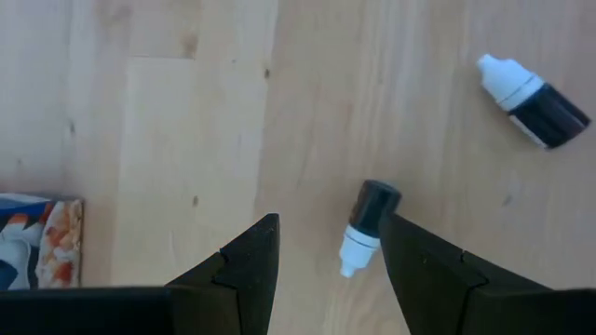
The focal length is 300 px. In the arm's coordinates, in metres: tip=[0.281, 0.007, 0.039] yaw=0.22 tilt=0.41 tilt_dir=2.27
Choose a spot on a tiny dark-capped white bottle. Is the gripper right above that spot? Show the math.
Tiny dark-capped white bottle: pixel (366, 226)
Spot straight below the gripper: (338, 208)
Offset right in the image ≈ 0.015 m
Offset up in the image ≈ -0.007 m
Image right, in the arm's axes = (cos(yaw), sin(yaw)) = (cos(0.22), sin(0.22)) = (0.976, 0.218)
Image up, in the arm's axes = (-sin(yaw), cos(yaw)) = (-0.218, 0.976)
Move = offset right * image right + offset up * image up = 0.015 * (0.976, 0.218) + (-0.007) * (-0.218, 0.976) = (0.016, -0.004) m
New position = tip + move = (0.281, 0.007) + (0.016, -0.004) = (0.297, 0.003) m
Length of the move = sqrt(0.016^2 + (-0.004)^2) = 0.016 m
Lined up (within 0.02 m)? 0.016 < 0.02, so yes
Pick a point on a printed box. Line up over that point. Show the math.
Printed box: pixel (37, 239)
Spot straight below the gripper: (338, 208)
Offset right in the image ≈ -0.166 m
Offset up in the image ≈ -0.020 m
Image right, in the arm's axes = (cos(yaw), sin(yaw)) = (cos(0.22), sin(0.22)) = (0.976, 0.218)
Image up, in the arm's axes = (-sin(yaw), cos(yaw)) = (-0.218, 0.976)
Move = offset right * image right + offset up * image up = -0.166 * (0.976, 0.218) + (-0.020) * (-0.218, 0.976) = (-0.158, -0.056) m
New position = tip + move = (0.281, 0.007) + (-0.158, -0.056) = (0.123, -0.049) m
Length of the move = sqrt((-0.158)^2 + (-0.056)^2) = 0.168 m
Lined up already (within 0.02 m)? 0.168 >= 0.02, so no
